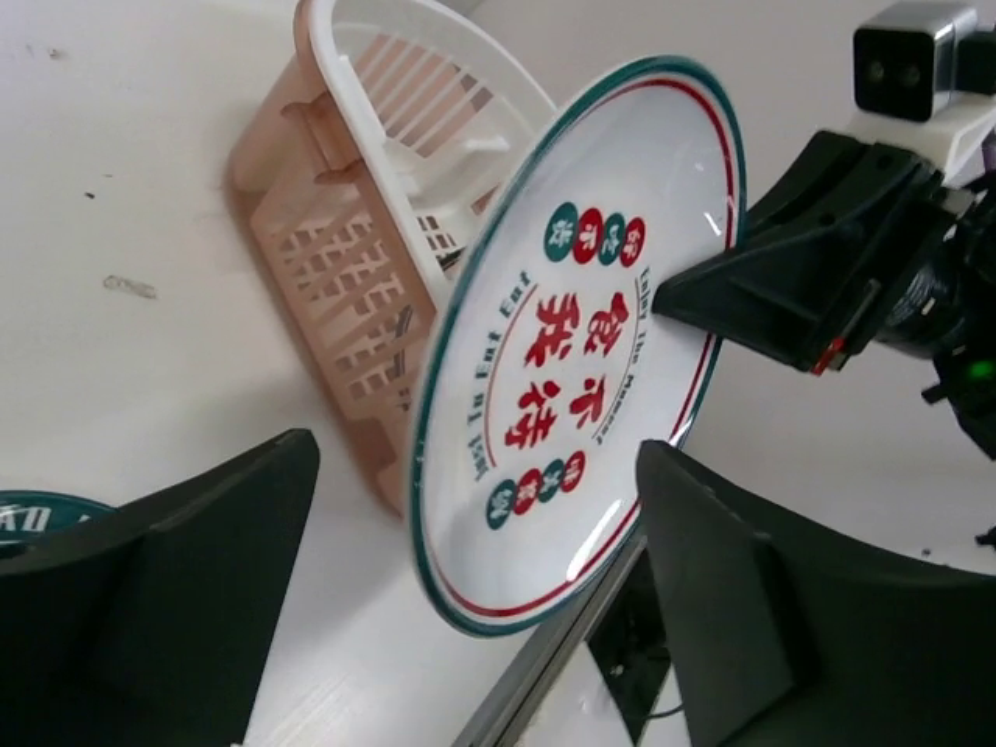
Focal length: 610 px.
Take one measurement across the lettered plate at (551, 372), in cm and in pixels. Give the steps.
Physical span ≈ 19.0 cm
Edge pixels: (450, 621), (702, 69)
Apparent span = √((702 − 450)² + (621 − 69)²) = 607 px
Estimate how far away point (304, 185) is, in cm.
38.6
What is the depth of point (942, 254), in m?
0.290
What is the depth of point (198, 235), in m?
0.433
